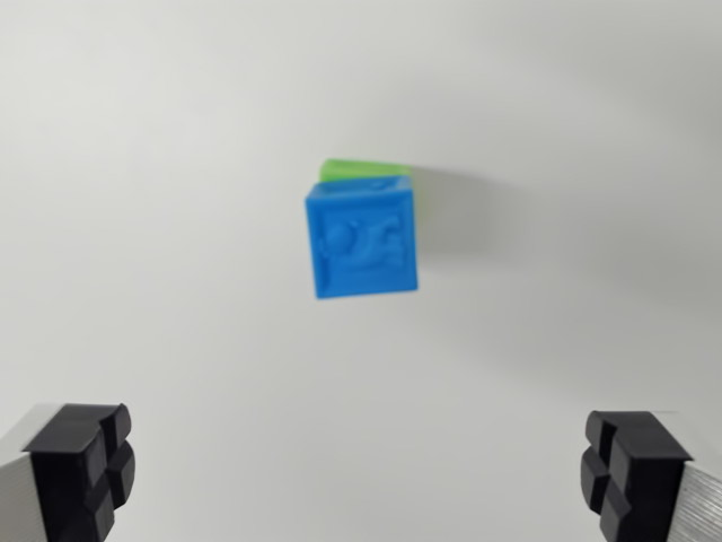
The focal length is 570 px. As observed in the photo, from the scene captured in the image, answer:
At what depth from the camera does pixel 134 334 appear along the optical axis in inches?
16.21

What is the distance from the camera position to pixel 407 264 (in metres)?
0.29

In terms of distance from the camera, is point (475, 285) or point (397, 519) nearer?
point (475, 285)

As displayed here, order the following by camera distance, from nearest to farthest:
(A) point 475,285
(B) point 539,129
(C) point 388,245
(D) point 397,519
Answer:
(C) point 388,245
(B) point 539,129
(A) point 475,285
(D) point 397,519

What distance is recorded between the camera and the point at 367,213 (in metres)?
0.28

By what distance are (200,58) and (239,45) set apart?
1.02 inches

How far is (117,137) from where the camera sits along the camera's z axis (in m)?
0.37

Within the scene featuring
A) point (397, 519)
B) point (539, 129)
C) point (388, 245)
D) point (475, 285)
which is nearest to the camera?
point (388, 245)

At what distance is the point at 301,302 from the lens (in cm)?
40.4

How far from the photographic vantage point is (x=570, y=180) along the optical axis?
1.233 feet

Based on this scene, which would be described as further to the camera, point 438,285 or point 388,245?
point 438,285

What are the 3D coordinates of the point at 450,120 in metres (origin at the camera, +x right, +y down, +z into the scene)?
(0.052, -0.097, 0.366)

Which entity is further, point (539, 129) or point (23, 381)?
point (23, 381)

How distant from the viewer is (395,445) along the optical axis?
0.44 m

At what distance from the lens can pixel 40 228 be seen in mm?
389

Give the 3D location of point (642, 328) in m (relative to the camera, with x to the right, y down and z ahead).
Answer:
(0.192, 0.039, 0.405)

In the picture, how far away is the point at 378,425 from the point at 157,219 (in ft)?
0.71

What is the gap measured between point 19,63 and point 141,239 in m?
0.13

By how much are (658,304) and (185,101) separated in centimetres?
34.5

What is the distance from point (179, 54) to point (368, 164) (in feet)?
0.44

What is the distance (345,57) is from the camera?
0.35 meters

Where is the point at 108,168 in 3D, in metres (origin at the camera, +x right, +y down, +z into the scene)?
(-0.171, -0.068, 0.377)

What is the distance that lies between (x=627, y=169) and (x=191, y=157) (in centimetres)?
28.4
